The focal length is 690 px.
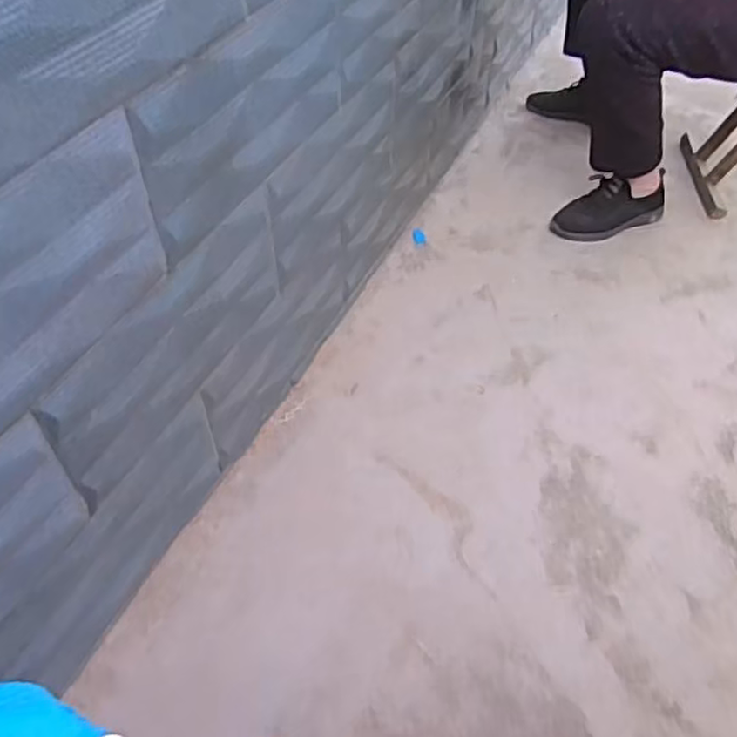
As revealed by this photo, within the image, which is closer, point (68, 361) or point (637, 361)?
point (68, 361)

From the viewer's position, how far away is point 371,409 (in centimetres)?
122.3

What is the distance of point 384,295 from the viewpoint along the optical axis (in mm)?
1407

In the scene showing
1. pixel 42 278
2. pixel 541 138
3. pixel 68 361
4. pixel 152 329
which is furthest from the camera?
pixel 541 138

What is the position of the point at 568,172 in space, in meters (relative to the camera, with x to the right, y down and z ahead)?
(0.517, -0.508, 1.744)

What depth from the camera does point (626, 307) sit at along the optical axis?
142.7cm

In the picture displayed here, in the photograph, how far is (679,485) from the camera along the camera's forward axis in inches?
44.43

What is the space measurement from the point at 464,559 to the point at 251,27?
0.766 m

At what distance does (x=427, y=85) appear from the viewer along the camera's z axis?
1.354 m

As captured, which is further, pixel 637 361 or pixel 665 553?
pixel 637 361

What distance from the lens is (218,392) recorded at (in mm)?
982

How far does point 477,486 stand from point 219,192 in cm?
61.6

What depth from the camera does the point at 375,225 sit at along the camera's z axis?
135.8cm

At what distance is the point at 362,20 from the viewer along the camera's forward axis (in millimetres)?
977

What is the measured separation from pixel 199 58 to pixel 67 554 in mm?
559

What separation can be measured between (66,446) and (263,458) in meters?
0.454

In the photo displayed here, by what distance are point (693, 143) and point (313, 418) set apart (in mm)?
1405

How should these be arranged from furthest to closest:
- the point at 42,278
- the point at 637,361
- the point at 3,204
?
the point at 637,361 > the point at 42,278 > the point at 3,204

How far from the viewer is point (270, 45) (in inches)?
30.91

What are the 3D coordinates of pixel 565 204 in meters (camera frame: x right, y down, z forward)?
(0.473, -0.394, 1.620)

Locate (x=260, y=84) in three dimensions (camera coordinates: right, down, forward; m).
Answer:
(-0.127, -0.335, 0.797)

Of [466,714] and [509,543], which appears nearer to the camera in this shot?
[466,714]

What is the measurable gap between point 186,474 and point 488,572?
45.6cm
